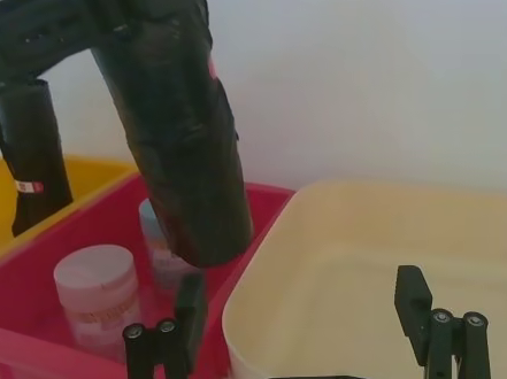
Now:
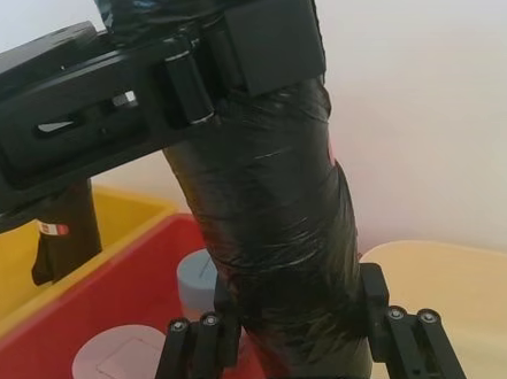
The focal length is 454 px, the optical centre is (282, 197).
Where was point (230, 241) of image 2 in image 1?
[151, 122]
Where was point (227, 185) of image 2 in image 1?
[143, 80]
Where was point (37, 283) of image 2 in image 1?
[16, 234]
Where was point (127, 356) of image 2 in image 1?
[97, 263]
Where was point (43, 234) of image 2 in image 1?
[20, 193]
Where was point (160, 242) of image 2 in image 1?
[124, 195]
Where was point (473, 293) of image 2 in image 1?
[390, 220]
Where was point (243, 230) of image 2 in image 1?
[157, 112]
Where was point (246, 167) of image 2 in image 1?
[153, 67]
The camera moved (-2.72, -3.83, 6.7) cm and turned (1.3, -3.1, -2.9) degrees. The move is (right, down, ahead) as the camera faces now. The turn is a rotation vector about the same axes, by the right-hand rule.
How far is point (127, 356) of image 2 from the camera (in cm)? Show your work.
In image 1: (97, 263)
Lens distortion: small
Without the rotation = (97, 263) rotated by (-1.3, 3.1, 2.9) degrees = (121, 263)
Shift in y = 263 - 356 = -93 px
Pixels from centre = 263 - 197 = 66 px
Depth = (focal length × move down - pixels from centre × move ahead) / shift = (454 × (-3.83) - 66 × 6.7) / (-93) = (-1738.82 - 442.2) / (-93) = -2181.02 / (-93) = 23.5 cm
